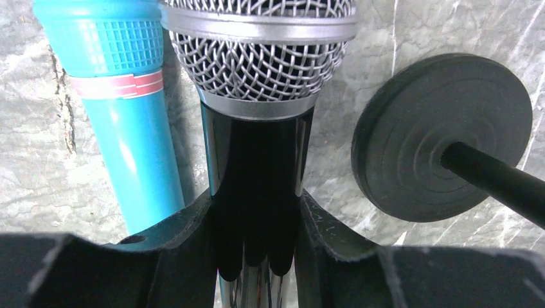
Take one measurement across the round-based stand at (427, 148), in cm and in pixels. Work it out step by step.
Actual span ≈ 10.7 cm
Endpoints: (375, 205), (504, 66)
Span in pixels = √((504 - 375)² + (205 - 66)²) = 190 px
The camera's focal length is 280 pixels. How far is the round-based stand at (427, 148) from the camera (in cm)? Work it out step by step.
Distance from the camera = focal length × actual span / span in pixels = 280 × 10.7 / 190 = 15.8 cm
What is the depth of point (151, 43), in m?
0.114
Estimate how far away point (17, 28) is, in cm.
13.2
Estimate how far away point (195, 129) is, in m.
0.161
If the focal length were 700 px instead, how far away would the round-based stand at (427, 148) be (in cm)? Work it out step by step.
Distance from the camera = focal length × actual span / span in pixels = 700 × 10.7 / 190 = 39.4 cm
